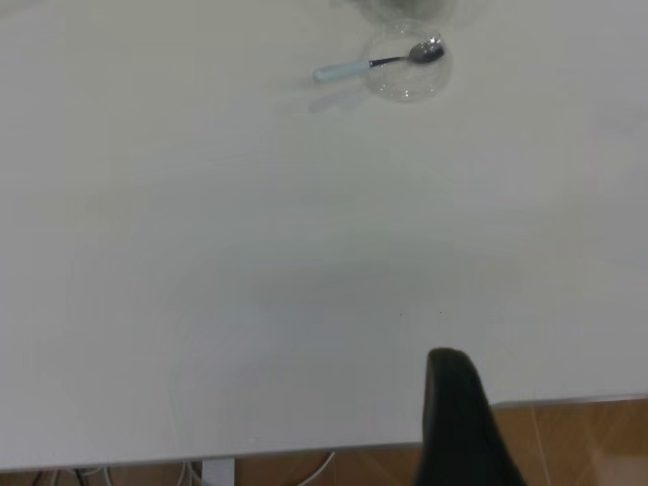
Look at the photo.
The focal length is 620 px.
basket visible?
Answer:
No
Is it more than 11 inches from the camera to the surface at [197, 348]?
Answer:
Yes
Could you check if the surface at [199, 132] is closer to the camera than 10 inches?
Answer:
No
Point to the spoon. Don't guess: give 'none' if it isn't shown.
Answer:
[375, 63]
